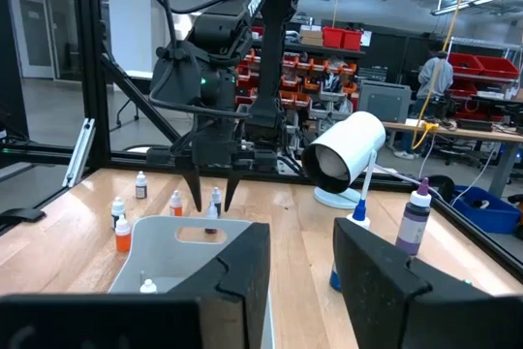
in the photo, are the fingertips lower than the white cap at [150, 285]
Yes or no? No.
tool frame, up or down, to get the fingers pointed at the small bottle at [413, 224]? down
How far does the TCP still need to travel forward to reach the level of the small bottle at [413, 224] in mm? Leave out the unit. 307
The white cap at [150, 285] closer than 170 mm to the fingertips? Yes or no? No.
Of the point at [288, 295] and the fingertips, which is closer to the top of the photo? The fingertips.
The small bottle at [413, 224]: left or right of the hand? right
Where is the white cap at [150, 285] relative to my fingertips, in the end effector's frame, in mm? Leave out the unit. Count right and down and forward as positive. (-131, 154, 155)
